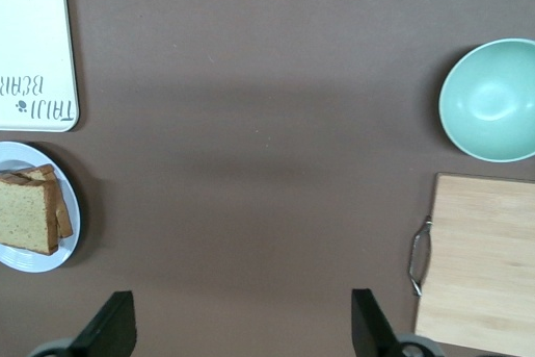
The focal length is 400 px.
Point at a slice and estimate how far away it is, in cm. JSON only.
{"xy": [10, 207], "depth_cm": 58.9}
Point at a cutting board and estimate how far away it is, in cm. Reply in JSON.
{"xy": [511, 288], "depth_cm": 51.4}
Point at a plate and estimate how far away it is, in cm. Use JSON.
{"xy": [1, 156], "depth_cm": 62.6}
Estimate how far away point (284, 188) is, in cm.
56.5
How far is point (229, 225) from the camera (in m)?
0.596
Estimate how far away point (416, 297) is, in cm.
55.4
